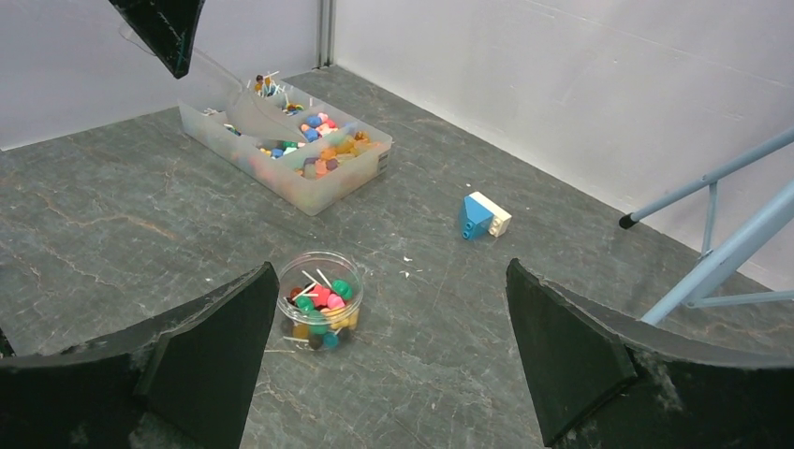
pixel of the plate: Not visible
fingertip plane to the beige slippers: Not found
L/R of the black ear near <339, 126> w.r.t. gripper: Black ear not found
